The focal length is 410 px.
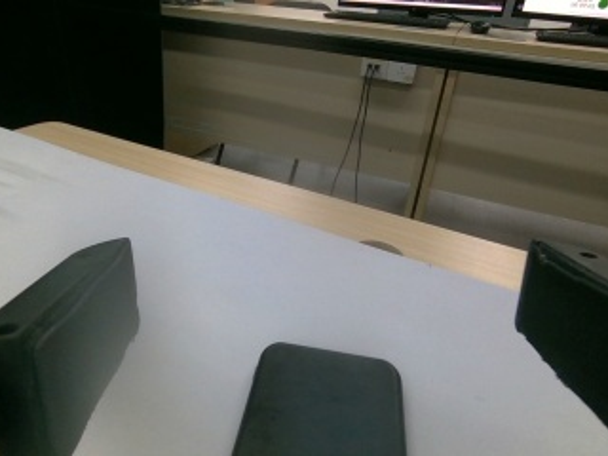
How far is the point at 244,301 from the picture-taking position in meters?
0.277

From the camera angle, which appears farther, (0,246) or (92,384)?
(0,246)

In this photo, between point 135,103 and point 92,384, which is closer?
point 92,384

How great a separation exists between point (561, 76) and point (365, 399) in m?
0.916

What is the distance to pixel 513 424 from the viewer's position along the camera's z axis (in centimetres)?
21.3

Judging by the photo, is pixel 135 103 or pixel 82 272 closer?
pixel 82 272

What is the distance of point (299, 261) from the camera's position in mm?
320

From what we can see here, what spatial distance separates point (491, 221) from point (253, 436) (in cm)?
178.0

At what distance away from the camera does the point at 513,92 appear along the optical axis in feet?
4.045

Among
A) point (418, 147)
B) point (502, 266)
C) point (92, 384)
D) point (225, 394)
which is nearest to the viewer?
point (92, 384)

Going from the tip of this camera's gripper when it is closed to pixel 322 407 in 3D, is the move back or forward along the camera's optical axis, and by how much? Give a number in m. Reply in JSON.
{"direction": "forward", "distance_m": 0.088}

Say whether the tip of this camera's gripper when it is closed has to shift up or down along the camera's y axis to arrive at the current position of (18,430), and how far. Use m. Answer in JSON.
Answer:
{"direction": "down", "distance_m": 0.021}

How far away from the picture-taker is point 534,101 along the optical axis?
48.27 inches

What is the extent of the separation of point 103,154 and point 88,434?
0.415 metres

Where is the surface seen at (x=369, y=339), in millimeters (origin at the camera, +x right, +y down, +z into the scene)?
(40, 69, 257)

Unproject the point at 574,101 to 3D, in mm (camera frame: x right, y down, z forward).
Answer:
(765, -358, 1192)

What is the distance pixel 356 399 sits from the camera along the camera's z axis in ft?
0.676

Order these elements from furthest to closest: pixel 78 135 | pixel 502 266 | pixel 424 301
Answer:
pixel 78 135, pixel 502 266, pixel 424 301

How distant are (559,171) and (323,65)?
81.3 cm

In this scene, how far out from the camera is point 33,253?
0.301 m

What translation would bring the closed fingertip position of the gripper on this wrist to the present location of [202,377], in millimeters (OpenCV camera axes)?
(-60, 73, 110)

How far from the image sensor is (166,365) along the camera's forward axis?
0.226 meters

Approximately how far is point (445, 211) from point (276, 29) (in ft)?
3.584

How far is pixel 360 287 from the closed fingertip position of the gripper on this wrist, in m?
0.193

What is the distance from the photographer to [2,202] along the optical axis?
35.9cm

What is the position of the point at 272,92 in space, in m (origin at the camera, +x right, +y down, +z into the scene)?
(-0.116, -0.493, 1.494)

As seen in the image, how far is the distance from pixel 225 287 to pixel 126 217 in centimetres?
13.1
